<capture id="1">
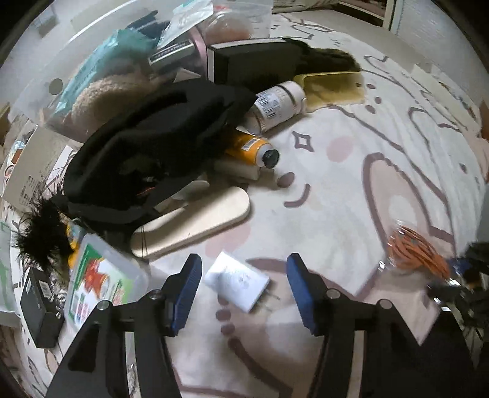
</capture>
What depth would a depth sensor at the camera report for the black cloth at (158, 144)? It's roughly 0.126m from the lens.
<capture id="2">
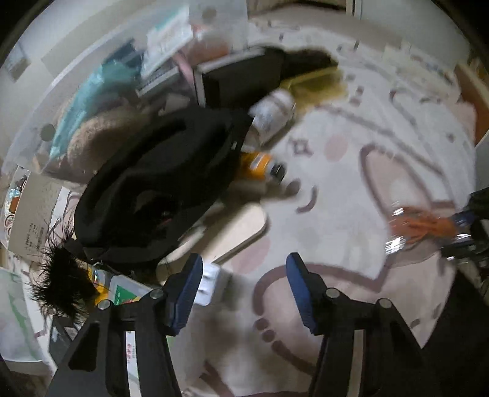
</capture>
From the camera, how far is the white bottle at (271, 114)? Maybe 0.201m.
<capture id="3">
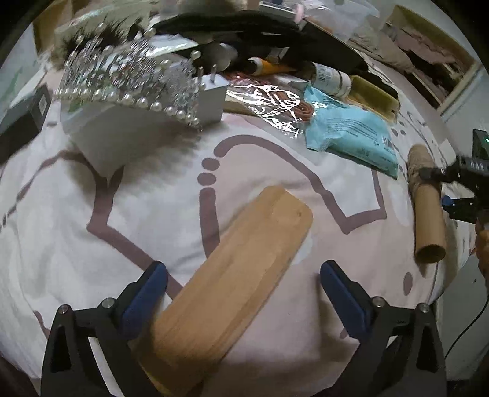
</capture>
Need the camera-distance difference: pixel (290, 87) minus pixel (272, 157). Pixel (290, 87) is farther by 0.025m.
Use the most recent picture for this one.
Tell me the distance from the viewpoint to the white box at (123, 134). Roughly 0.111m.
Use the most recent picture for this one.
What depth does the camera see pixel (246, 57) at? I'd say 0.162m.
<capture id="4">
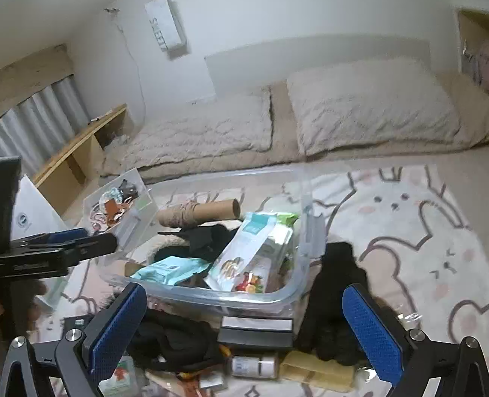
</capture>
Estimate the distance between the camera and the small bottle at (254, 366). 0.304m from the camera.
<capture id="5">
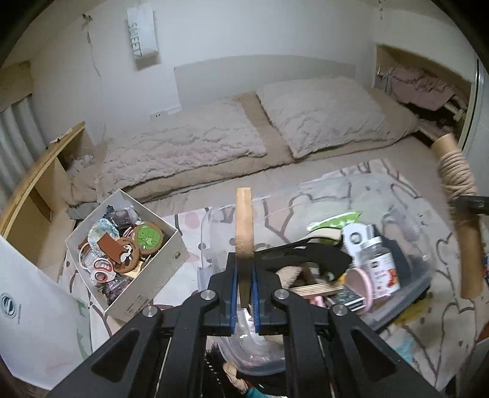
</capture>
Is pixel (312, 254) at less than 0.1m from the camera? no
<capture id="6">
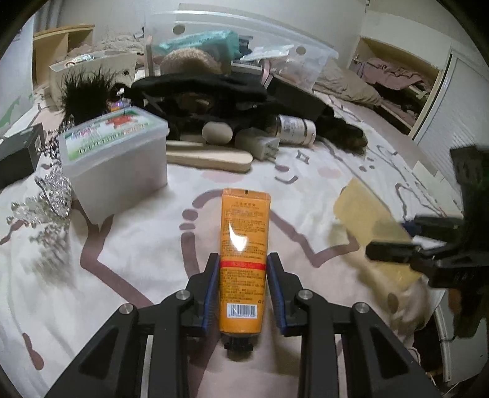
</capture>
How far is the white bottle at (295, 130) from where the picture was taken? Its depth is about 0.291m.
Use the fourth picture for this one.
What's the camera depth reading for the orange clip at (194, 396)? It's roughly 0.292m from the lens.
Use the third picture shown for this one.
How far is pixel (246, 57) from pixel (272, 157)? The distance is about 0.130m.
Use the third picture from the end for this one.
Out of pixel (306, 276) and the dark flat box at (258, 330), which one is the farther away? It would be the dark flat box at (258, 330).
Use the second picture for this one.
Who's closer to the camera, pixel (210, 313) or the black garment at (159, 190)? The nearer one is the black garment at (159, 190).
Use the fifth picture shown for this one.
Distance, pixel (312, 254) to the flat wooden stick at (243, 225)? Roughly 0.239m.
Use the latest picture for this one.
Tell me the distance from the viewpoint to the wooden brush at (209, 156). Close to 0.218m.
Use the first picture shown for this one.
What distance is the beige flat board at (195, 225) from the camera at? I'd say 0.175m.
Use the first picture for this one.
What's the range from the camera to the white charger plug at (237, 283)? 0.154m, roughly.
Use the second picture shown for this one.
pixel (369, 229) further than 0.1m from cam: yes
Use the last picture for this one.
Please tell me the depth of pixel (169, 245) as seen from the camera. Depth: 0.137m.
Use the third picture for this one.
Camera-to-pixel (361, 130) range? Looks like 0.165m.
